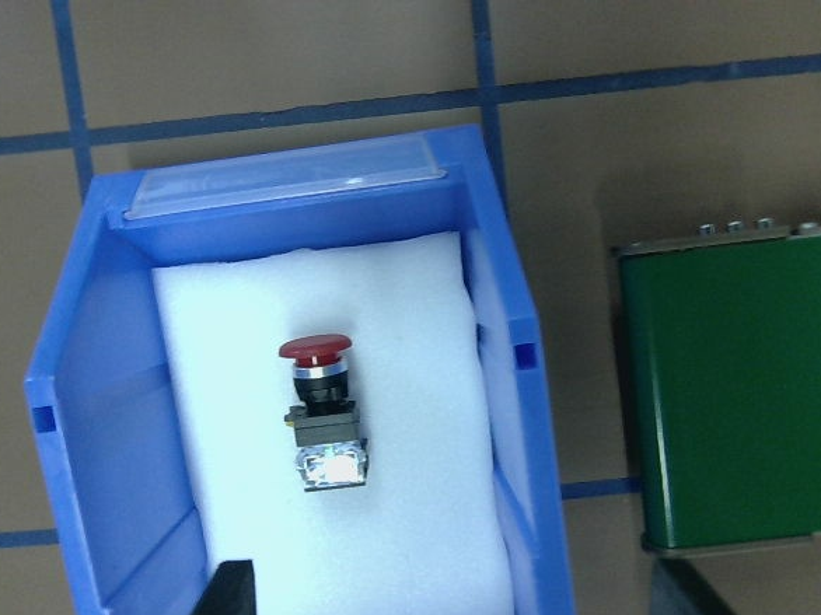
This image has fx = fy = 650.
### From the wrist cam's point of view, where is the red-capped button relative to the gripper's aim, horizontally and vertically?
6.1 cm to the left and 3.3 cm up

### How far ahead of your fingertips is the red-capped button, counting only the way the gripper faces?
16.9 cm

